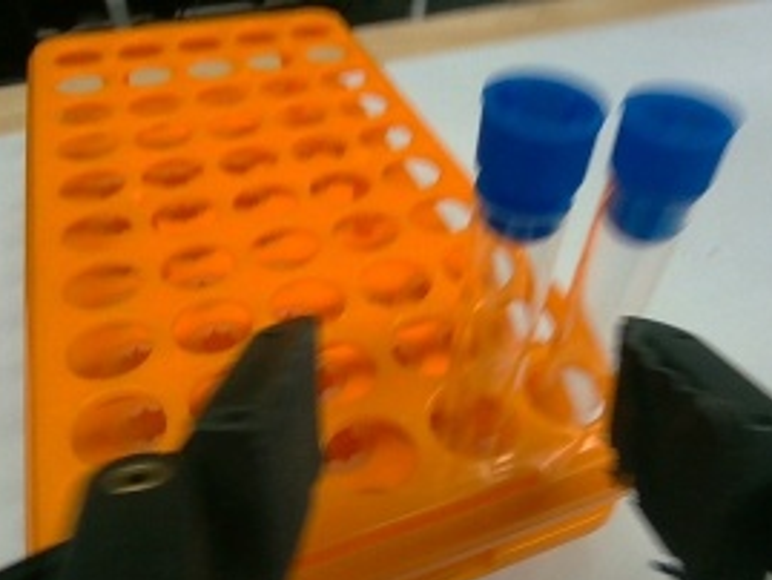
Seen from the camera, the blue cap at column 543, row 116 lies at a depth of 3.2 inches.
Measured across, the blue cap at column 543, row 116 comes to 0.6 inches.
